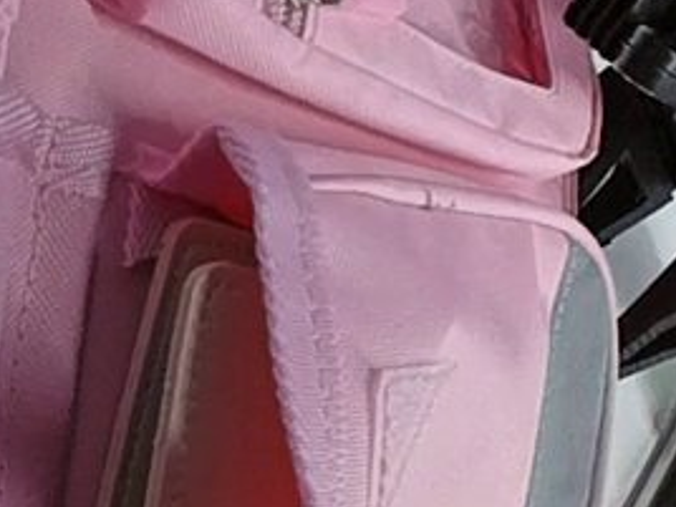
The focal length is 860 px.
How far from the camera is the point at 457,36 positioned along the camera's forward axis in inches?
7.67

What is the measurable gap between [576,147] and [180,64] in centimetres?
11.6

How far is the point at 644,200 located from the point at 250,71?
20.0 centimetres

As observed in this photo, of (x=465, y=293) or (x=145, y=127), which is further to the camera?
(x=465, y=293)

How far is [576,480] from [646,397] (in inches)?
13.92

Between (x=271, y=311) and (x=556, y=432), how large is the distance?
11.7 centimetres

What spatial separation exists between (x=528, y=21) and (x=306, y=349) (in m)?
0.141

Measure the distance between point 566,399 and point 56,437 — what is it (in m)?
0.127

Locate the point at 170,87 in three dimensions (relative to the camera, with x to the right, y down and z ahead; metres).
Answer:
(-0.027, -0.027, 0.137)

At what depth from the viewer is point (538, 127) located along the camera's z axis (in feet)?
0.665

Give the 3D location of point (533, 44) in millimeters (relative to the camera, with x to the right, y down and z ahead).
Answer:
(53, -54, 219)

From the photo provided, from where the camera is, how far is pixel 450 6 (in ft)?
0.646

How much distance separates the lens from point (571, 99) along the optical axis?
8.53 inches

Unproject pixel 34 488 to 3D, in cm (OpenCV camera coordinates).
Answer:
(-4.3, 3.6, 11.9)

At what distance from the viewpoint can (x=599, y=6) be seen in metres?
0.195

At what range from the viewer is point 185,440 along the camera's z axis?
11.9 cm

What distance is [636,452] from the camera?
0.519m

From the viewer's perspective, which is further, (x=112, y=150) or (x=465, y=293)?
(x=465, y=293)

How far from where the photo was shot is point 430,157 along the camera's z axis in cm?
18.6

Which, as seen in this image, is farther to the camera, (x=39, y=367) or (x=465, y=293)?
(x=465, y=293)

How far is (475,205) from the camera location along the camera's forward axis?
0.552 ft
